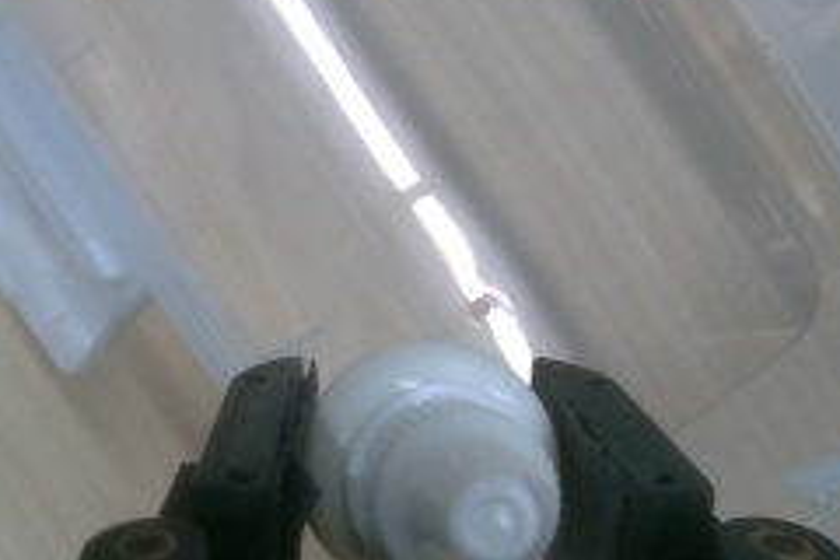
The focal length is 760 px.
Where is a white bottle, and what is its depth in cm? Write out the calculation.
Location: (435, 474)
Edges: (313, 472), (558, 472)
Apparent size = 558 - 313 = 245 px
Actual size ≈ 2.7 cm
Depth = focal length · actual size / apparent size = 760 · 2.7 / 245 = 8.4 cm
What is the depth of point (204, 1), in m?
0.249
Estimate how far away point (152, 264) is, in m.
0.152
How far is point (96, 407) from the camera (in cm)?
24.5
